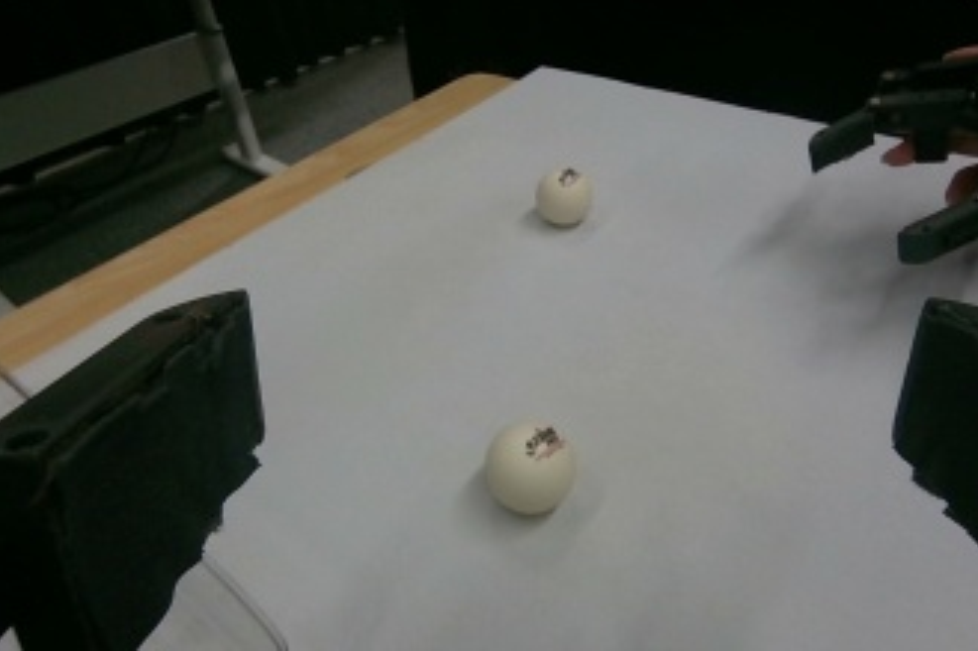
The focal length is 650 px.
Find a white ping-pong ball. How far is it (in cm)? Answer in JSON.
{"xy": [563, 194], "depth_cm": 44.2}
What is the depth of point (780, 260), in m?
0.423
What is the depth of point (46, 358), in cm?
38.6
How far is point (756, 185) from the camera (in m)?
0.495
